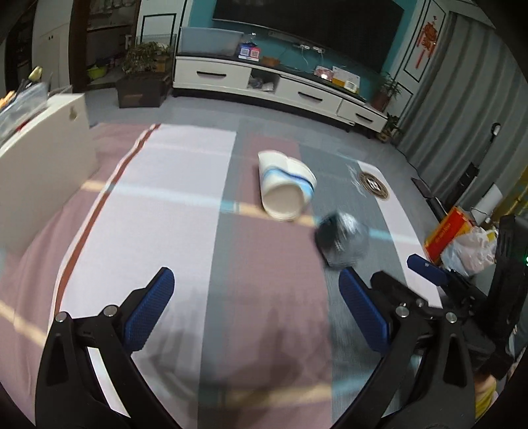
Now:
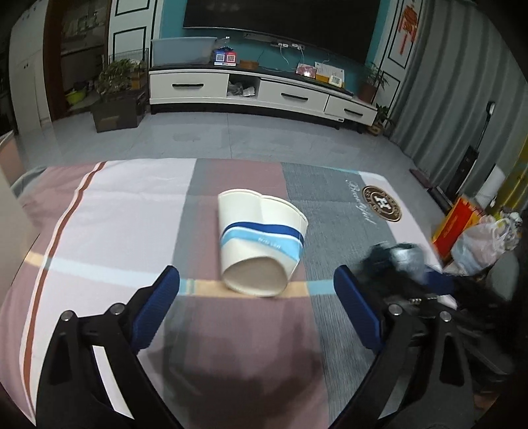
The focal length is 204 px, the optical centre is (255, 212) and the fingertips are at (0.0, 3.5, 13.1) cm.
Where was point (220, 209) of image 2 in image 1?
[260, 161]
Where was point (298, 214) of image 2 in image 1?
[310, 174]
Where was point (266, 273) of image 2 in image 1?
[292, 196]
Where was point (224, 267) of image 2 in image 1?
[264, 192]
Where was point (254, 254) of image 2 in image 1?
[285, 182]
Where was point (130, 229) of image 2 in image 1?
[189, 169]
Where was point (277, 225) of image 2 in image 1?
[297, 175]
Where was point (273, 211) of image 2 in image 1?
[295, 167]
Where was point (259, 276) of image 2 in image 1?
[287, 200]
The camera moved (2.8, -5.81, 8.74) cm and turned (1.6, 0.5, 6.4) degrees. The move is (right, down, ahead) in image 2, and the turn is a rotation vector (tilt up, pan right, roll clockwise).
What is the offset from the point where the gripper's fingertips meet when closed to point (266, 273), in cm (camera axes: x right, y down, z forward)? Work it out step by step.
In image 1: (292, 196)
Lens distortion: small
Without the rotation = (292, 196) rotated by (-1.6, -0.5, -6.4) degrees = (288, 198)
Disparity in y = 198 - 273 = -75 px
Pixels from centre = 198 - 212 = -14 px
Depth = (focal length * move down - pixels from centre * move ahead) / disparity = (204 * (-5.81) - (-14) * 8.74) / (-75) = (-1185.24 - (-122.36)) / (-75) = -1062.88 / (-75) = 14.2 cm
Right of the camera: about 0.8 cm
Down from the camera: about 4.5 cm
Offset = (right, down, depth) - fingertips = (0.8, 4.5, 14.2) - (0.0, 3.5, 13.1) = (0.8, 1.0, 1.1) cm
Would the fingertips close on that exact spot? maybe
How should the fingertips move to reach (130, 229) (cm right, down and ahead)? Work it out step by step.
In image 1: (189, 169)
Lens distortion: too large to triangulate
Depth: about 17.6 cm
Right of the camera: about -12.6 cm
Down from the camera: about 1.7 cm
Offset = (right, down, depth) - fingertips = (-12.6, 1.7, 17.6) - (0.0, 3.5, 13.1) = (-12.6, -1.8, 4.5) cm
Would the fingertips close on that exact spot? no
